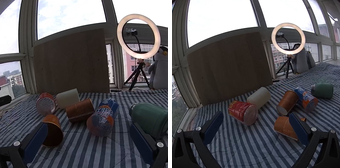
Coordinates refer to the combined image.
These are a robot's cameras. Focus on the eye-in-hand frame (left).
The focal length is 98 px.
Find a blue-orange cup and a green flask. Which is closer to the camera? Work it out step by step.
Blue-orange cup: at (103, 118), depth ~ 21.6 cm
Green flask: at (152, 118), depth ~ 18.2 cm
Depths: 18.2 < 21.6
Closer to the camera: green flask
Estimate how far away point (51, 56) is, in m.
0.60
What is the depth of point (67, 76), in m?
0.61
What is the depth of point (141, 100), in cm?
39.2
